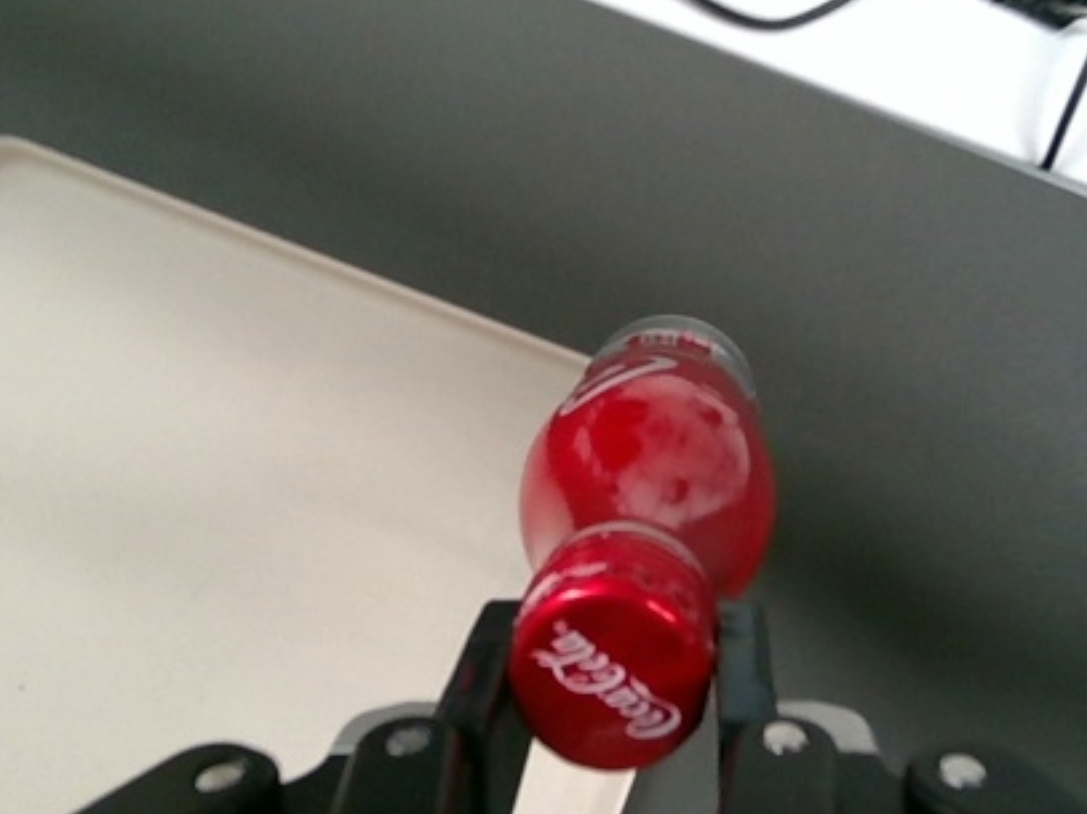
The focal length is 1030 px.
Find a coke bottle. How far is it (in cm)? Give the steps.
Location: (687, 508)
Endpoints: (524, 534), (761, 549)
Apparent size = √((761 − 524)² + (549 − 534)²) = 237 px
True size ≈ 4.2 cm
Distance from the camera = focal length × true size ÷ apparent size = 1030 × 4.2 ÷ 237 = 18.3 cm
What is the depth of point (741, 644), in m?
0.133
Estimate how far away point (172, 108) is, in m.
0.455
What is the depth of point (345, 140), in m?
0.451
